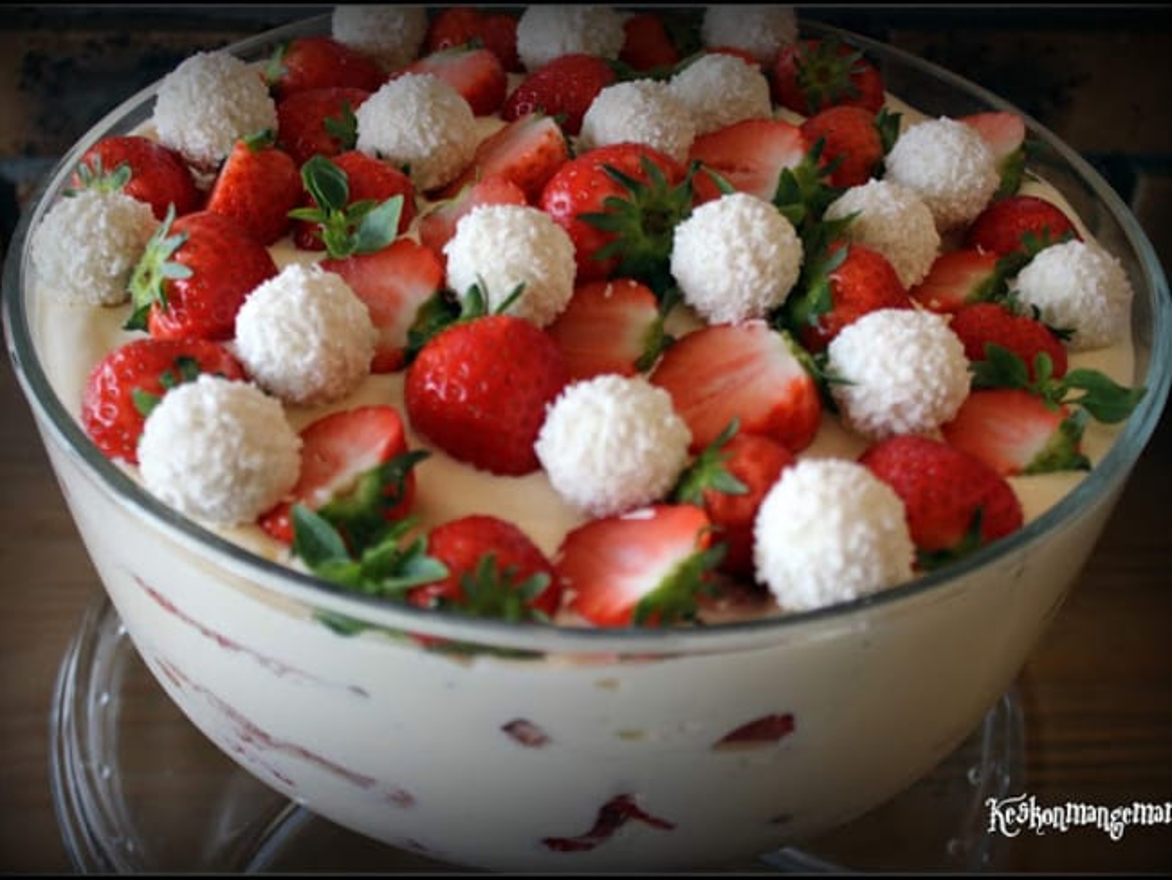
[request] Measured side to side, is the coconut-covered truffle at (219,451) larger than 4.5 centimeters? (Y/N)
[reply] N.
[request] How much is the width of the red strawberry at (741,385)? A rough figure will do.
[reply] Best guess: 3 centimeters.
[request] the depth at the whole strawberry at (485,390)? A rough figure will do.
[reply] Around 43 centimeters.
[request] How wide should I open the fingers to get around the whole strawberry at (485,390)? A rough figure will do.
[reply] roughly 3 centimeters
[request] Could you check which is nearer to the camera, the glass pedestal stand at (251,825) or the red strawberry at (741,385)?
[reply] Should be the red strawberry.
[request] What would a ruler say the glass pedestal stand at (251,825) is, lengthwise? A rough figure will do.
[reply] Probably 21 centimeters.
